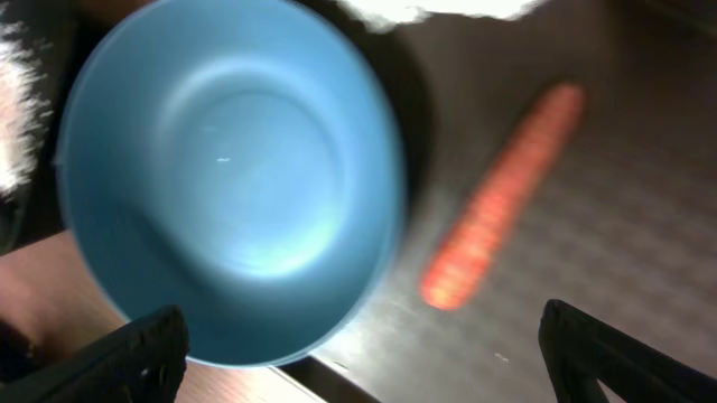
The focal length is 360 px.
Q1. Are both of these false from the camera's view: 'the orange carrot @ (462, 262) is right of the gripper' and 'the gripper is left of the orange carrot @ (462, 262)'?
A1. No

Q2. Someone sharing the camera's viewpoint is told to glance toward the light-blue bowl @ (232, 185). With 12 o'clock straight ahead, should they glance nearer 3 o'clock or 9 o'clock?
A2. 9 o'clock

